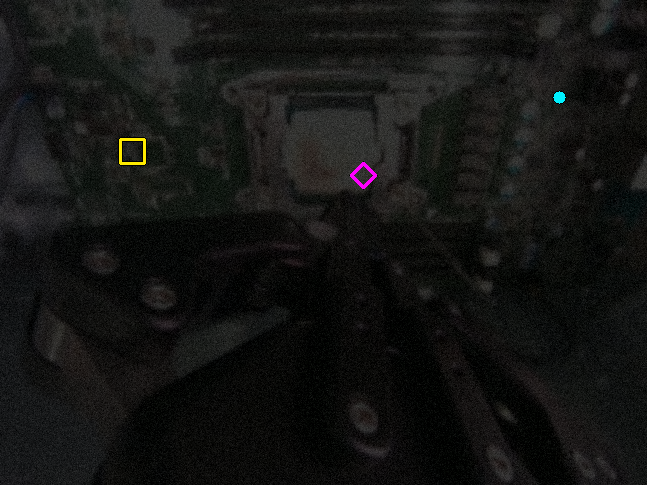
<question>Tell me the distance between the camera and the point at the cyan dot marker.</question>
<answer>18.8 cm</answer>
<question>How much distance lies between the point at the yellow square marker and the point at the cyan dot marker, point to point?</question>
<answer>21.1 cm</answer>
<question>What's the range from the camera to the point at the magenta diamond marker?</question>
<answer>20.3 cm</answer>
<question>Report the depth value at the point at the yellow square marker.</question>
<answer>20.5 cm</answer>
